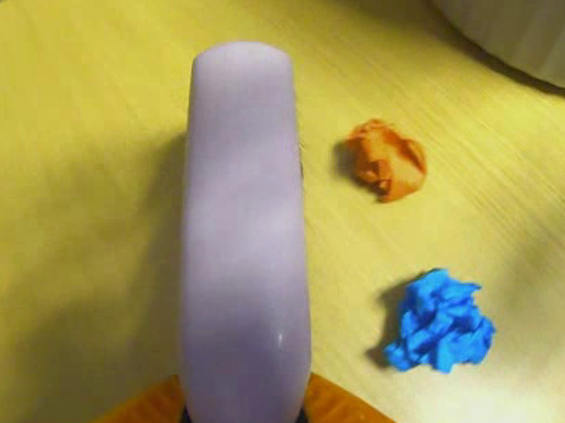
depth reading for the orange scrap located at (386, 158) (centimetres) = 17.3
est. distance the blue scrap located at (439, 323) to the orange scrap located at (386, 158) (centimetres) = 7.5
closest to lens, the spot at (449, 131) or the spot at (529, 329) = spot at (529, 329)
measured distance the spot at (529, 329) to the spot at (154, 189) (centimetres) = 17.6
distance from camera to the blue scrap located at (439, 323) (centimetres) = 14.9
